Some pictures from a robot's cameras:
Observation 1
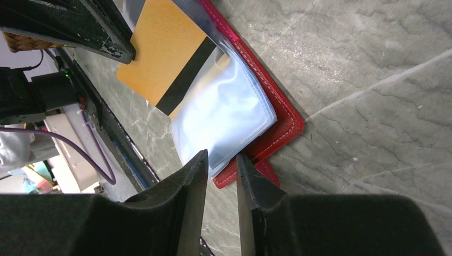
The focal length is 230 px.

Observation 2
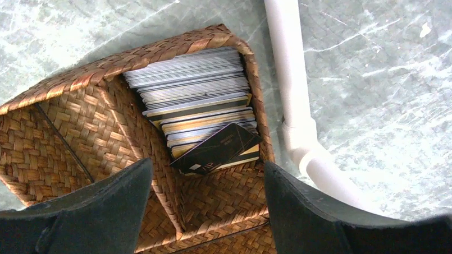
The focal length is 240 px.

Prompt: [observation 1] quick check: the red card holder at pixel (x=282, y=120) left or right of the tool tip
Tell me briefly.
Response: Right for the red card holder at pixel (x=282, y=120).

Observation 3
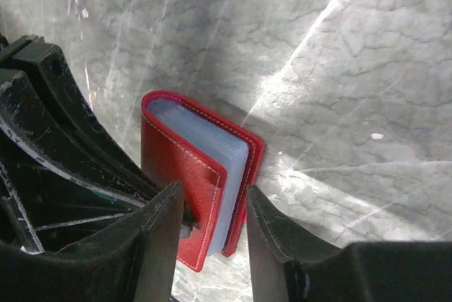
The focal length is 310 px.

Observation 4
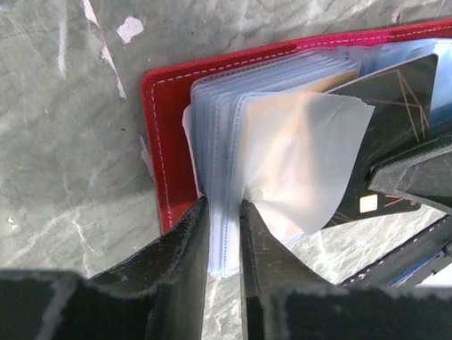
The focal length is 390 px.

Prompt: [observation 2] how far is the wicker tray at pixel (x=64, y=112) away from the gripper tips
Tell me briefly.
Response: 16.5 centimetres from the fingertips.

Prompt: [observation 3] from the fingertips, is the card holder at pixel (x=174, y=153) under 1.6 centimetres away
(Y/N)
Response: N.

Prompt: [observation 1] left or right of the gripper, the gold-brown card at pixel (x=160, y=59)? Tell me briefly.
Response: Left, I think.

